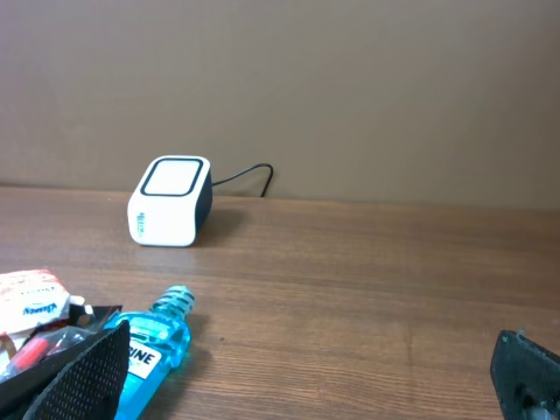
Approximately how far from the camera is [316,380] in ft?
1.00

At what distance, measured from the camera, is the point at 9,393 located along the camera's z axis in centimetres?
6.5

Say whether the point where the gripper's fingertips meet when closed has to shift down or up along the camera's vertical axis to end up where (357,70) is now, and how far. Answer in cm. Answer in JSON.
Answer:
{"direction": "up", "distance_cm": 23.5}

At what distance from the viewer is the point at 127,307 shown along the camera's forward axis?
400 millimetres

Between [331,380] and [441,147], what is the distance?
1.320 ft

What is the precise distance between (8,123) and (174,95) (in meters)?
0.31

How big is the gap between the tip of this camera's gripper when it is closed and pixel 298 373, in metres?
0.24

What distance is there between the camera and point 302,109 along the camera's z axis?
0.57 m

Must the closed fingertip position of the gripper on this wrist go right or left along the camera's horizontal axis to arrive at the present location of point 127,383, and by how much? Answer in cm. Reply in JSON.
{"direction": "left", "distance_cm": 11.5}

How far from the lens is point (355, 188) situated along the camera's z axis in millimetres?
615

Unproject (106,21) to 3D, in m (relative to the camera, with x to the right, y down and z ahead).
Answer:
(-0.252, -0.276, 0.571)

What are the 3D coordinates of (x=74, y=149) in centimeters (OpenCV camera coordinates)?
(-35.2, -10.3, 67.7)

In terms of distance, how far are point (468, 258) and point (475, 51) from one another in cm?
28.2

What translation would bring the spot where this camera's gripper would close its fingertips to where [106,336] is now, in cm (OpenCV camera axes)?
(-4.7, -0.6, -0.5)

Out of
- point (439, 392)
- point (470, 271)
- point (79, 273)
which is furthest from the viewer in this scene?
point (79, 273)

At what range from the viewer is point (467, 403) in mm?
278

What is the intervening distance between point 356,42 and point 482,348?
0.41 meters

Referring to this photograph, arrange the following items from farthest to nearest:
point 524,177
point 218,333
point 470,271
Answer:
point 524,177
point 470,271
point 218,333

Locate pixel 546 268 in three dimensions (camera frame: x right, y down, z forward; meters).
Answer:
(0.320, 0.071, 0.427)

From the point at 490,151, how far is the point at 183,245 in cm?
46.6

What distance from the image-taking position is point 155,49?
0.58m

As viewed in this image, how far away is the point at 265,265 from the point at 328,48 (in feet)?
1.03

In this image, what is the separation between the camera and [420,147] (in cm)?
56.5

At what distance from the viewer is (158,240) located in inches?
19.74

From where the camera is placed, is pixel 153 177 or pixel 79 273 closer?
pixel 79 273

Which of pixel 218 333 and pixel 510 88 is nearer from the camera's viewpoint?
pixel 218 333
